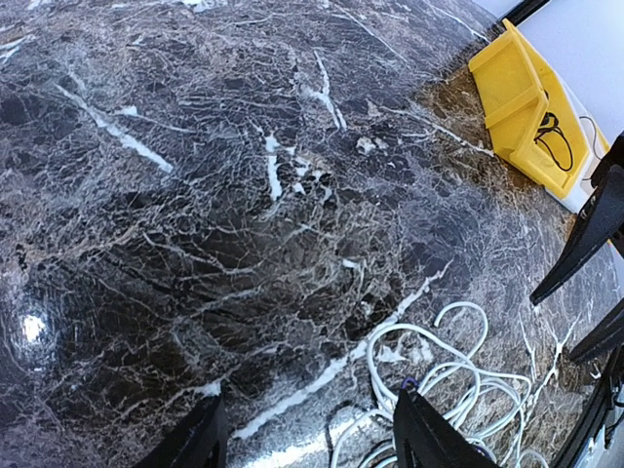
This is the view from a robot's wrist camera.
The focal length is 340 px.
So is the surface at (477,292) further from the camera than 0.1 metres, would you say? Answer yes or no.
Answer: yes
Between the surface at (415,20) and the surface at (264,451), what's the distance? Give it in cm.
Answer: 42.5 centimetres
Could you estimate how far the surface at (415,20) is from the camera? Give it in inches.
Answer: 12.6 inches
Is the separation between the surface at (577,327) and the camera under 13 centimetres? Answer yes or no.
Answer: no
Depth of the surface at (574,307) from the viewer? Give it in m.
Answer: 0.305 metres
